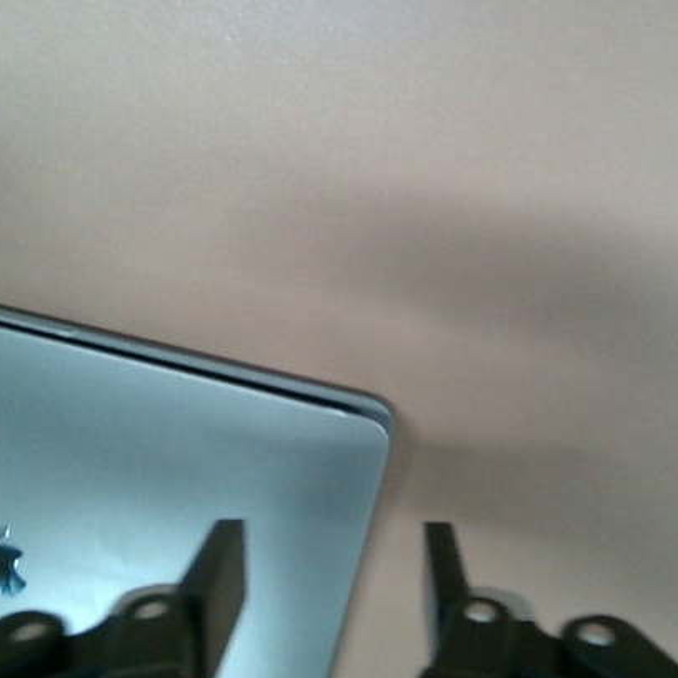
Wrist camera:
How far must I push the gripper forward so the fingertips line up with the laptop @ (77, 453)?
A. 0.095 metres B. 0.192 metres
A
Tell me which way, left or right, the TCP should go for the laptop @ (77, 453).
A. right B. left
B
